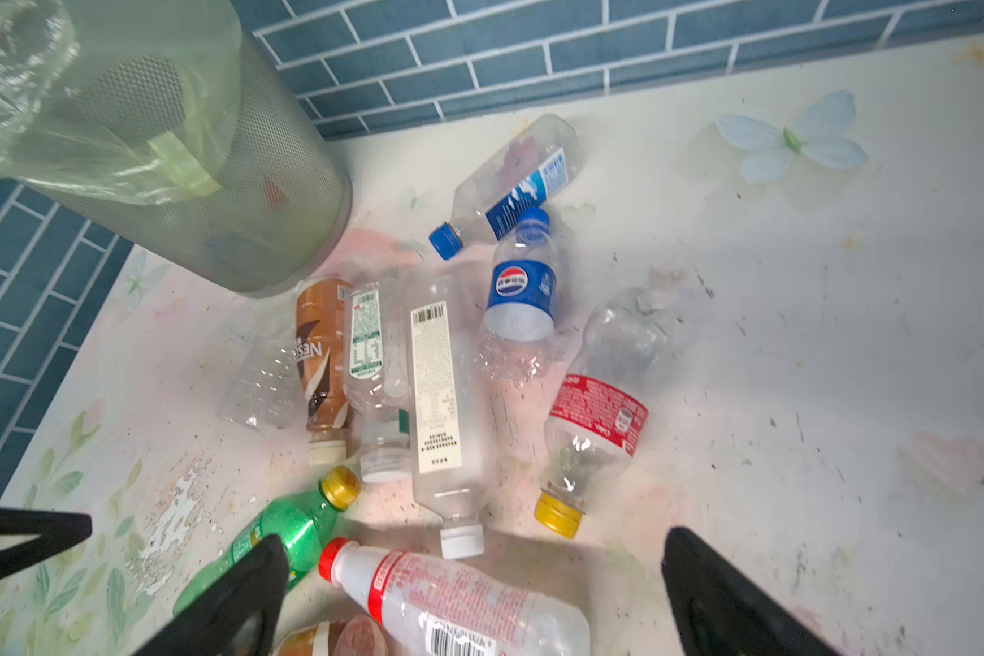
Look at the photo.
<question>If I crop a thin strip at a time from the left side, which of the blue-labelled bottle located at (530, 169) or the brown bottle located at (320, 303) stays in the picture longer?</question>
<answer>the blue-labelled bottle</answer>
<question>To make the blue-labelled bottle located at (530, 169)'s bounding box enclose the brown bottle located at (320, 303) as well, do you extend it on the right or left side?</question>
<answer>left</answer>
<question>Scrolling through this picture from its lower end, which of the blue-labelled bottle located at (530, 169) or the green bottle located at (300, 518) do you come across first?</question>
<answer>the green bottle</answer>
